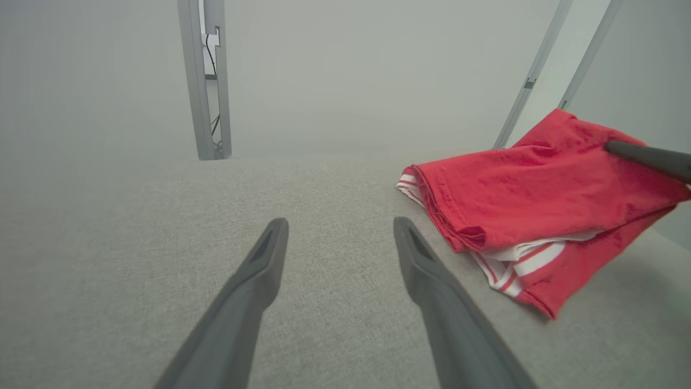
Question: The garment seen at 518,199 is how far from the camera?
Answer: approx. 24.4 centimetres

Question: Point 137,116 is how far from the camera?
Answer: approx. 48.5 centimetres

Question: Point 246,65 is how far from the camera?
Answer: approx. 53.3 centimetres

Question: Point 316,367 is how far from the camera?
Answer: approx. 13.8 centimetres

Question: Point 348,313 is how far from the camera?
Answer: approx. 16.6 centimetres

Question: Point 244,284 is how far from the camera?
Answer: approx. 7.0 centimetres

